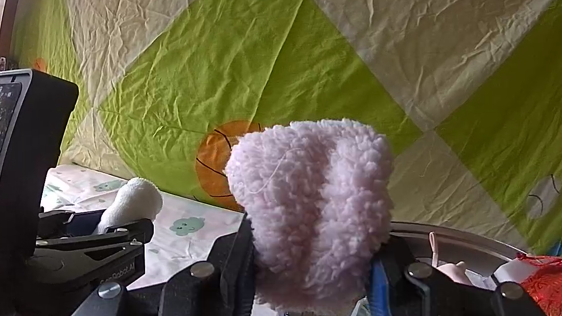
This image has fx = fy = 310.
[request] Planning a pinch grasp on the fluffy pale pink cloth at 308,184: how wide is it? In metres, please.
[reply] It measures about 0.046 m.
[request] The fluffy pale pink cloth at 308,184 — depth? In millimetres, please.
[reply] Depth: 103 mm.
